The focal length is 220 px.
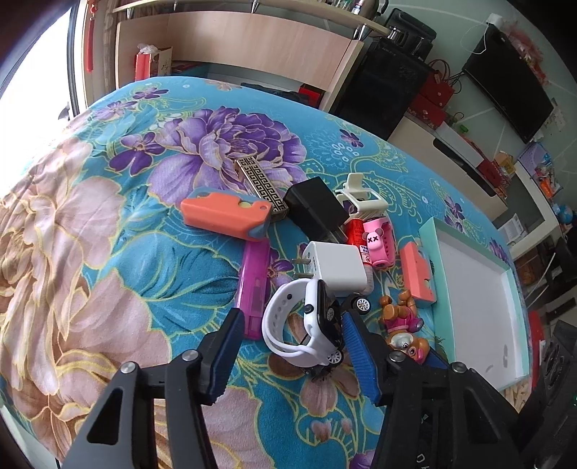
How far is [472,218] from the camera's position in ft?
1.191

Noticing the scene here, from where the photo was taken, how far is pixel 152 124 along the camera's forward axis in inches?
8.29

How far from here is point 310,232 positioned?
0.642ft

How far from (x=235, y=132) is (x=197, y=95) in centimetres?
14.5

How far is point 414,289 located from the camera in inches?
7.58

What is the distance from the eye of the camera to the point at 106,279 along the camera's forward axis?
4.73 inches

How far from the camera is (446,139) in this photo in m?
1.048

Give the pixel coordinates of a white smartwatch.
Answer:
(303, 324)

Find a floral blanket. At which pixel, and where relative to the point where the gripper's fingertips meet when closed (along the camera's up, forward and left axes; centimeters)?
(108, 224), offset (6.1, 0.9, 15.6)

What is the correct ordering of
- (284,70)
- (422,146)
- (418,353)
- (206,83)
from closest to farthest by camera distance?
1. (418,353)
2. (206,83)
3. (284,70)
4. (422,146)

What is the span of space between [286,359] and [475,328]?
0.275 m

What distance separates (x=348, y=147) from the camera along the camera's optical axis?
303 mm

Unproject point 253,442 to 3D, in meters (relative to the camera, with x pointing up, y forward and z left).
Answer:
(-0.122, 0.103, 0.025)

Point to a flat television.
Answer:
(505, 83)

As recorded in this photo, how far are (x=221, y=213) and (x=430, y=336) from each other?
23.0 centimetres

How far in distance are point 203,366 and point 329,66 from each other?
1454 mm

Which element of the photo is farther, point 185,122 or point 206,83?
point 206,83

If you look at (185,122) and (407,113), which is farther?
(407,113)

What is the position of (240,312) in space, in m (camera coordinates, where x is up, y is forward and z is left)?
(-0.029, 0.107, 0.026)

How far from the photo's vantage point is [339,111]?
1047 millimetres

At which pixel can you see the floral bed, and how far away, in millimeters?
(108, 252), 130 millimeters
